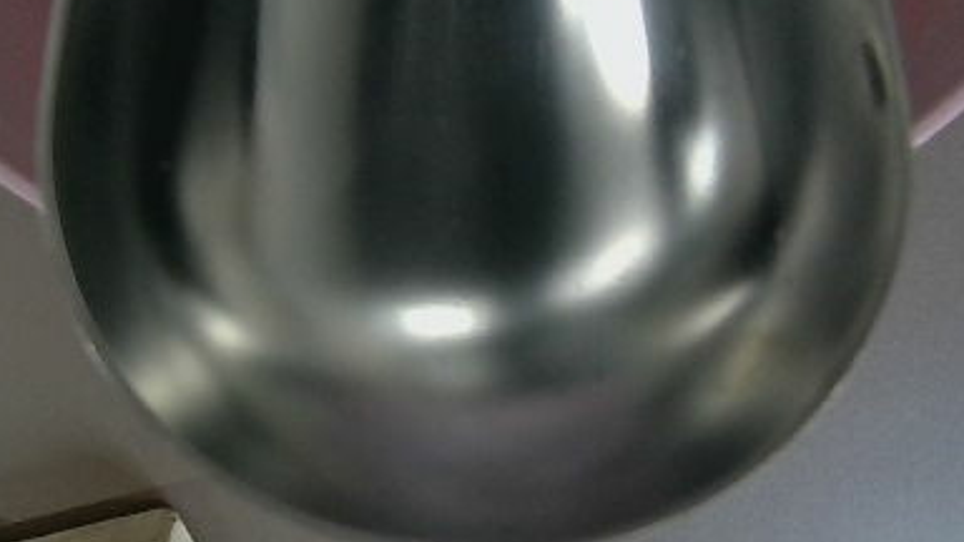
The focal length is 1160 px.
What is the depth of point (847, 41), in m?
0.121
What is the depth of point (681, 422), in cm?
12.5
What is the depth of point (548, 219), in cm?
11.3
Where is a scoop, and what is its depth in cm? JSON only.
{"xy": [475, 149], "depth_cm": 11.1}
